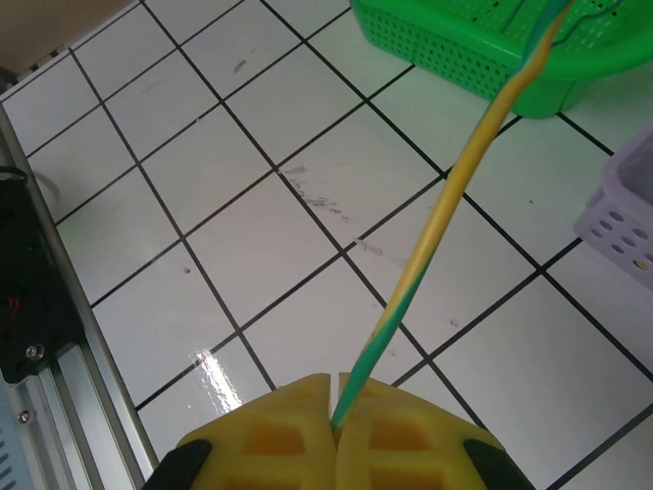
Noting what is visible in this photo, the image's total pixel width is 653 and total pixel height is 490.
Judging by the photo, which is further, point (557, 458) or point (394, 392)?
point (557, 458)

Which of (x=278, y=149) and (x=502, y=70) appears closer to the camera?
(x=502, y=70)

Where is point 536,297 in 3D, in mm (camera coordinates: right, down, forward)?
(143, 33, 272)

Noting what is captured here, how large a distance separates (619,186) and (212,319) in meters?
0.279

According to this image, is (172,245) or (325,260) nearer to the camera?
(325,260)

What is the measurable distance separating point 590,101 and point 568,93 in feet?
0.151

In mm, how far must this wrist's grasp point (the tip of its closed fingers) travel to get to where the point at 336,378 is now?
198

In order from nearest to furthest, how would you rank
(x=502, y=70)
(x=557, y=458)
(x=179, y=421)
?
(x=557, y=458)
(x=502, y=70)
(x=179, y=421)

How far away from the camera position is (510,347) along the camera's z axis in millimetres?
266

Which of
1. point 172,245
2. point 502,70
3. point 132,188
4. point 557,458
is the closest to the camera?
point 557,458

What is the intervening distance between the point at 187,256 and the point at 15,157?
25.0 centimetres

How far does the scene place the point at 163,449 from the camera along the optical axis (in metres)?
0.291

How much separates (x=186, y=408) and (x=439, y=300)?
202 mm

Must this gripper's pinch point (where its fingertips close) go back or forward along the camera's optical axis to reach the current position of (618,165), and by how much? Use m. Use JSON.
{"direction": "forward", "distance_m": 0.114}

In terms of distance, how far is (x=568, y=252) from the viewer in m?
0.277

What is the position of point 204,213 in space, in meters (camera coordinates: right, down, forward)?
(-0.106, -0.031, 0.351)

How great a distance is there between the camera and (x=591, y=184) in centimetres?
28.9

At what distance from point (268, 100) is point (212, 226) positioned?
0.131m

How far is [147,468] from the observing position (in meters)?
0.288

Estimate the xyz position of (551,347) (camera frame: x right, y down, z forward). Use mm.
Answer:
(147, 64, 261)

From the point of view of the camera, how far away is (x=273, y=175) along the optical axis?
13.72 inches

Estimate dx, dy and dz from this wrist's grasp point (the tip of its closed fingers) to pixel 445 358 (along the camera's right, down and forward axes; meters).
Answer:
(0.078, 0.040, 0.179)

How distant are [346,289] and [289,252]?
56mm

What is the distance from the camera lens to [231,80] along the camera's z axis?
395 mm

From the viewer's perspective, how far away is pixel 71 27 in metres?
0.483

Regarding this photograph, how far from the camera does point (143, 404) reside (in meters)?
0.307

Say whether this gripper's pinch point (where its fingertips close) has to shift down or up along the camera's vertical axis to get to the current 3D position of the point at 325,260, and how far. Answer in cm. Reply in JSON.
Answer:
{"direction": "up", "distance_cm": 2.5}
